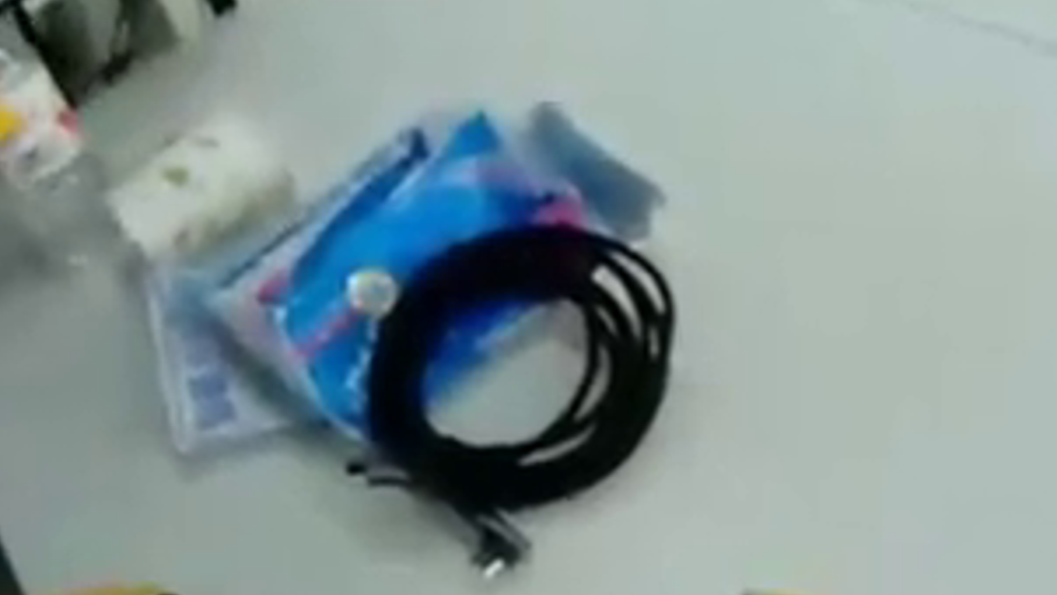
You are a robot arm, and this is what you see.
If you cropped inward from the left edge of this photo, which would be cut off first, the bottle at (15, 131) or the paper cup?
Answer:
the bottle
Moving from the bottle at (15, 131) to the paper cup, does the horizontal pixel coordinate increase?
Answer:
yes
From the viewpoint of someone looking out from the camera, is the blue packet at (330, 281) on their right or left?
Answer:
left
